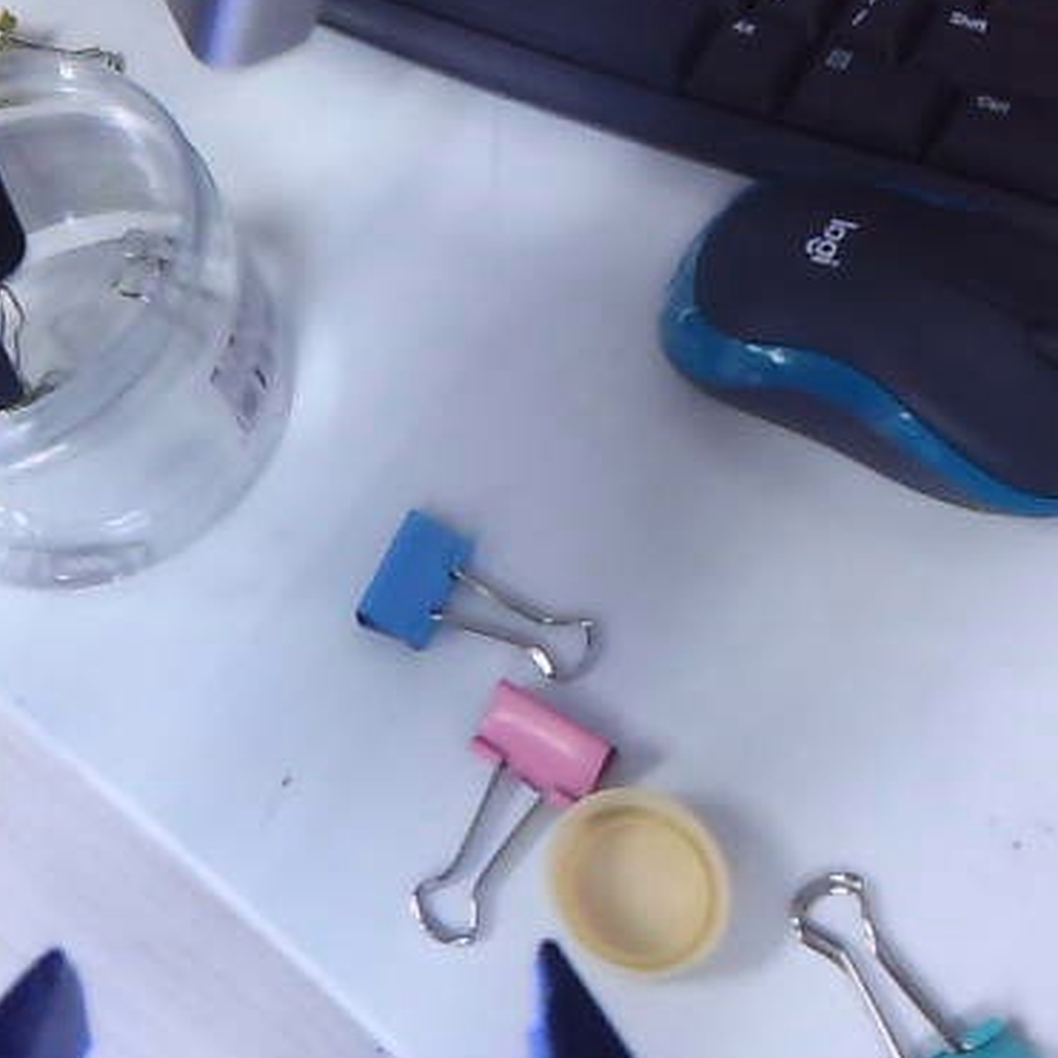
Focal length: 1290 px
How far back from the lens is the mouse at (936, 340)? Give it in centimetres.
Approximately 24.9 cm.
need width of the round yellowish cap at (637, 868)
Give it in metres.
Approximately 0.032 m.
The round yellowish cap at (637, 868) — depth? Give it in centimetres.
Approximately 24.2 cm.
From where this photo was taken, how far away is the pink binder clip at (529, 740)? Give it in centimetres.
Approximately 25.2 cm.
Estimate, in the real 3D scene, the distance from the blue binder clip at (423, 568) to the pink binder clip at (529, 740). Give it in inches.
Approximately 1.7 in.
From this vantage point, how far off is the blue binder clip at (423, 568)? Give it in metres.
Approximately 0.273 m.
